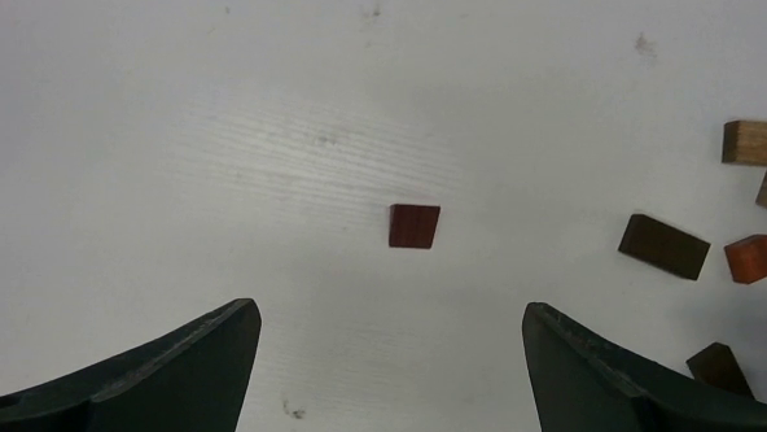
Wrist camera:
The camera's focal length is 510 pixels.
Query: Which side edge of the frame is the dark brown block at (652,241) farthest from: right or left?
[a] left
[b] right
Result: a
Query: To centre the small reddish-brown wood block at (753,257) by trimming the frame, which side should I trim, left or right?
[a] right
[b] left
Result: b
